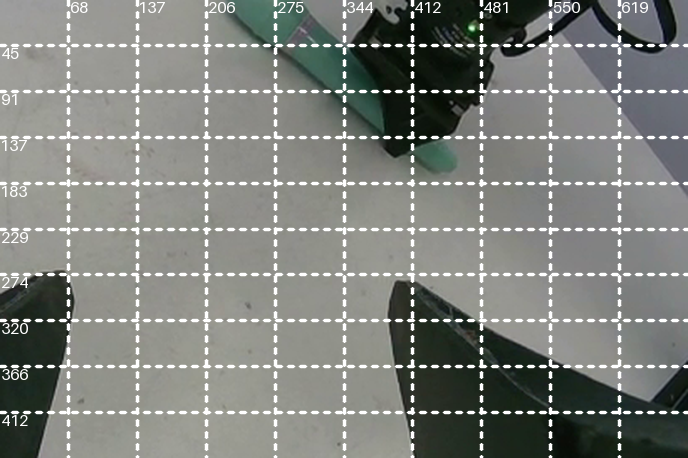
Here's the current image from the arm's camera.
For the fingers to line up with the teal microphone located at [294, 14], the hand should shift 3.6 cm to the right.
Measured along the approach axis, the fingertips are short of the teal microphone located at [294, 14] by 37.4 cm.
